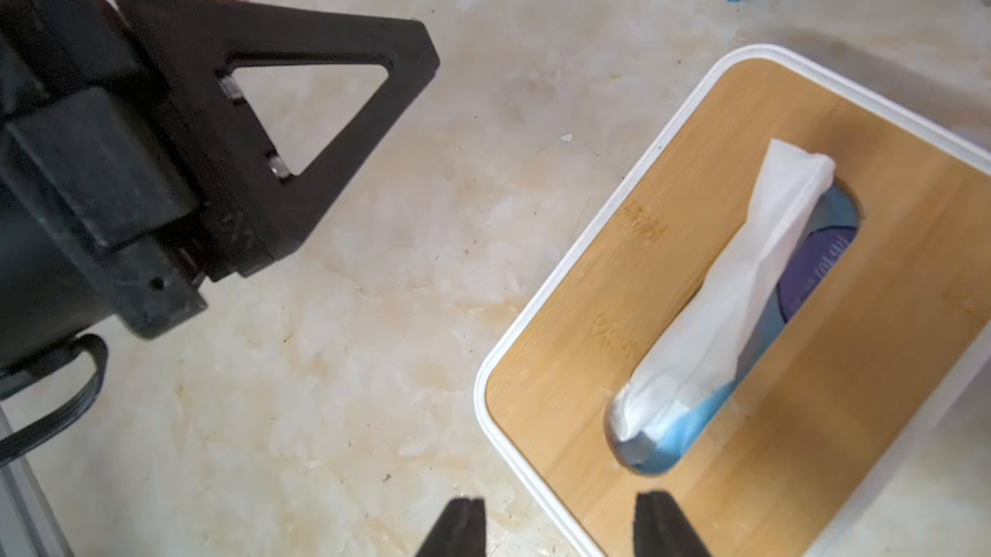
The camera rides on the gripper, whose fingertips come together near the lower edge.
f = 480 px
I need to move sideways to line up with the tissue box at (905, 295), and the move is 114mm right.
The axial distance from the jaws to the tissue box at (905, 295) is 74mm.
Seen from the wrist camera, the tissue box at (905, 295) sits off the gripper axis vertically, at 8mm up.
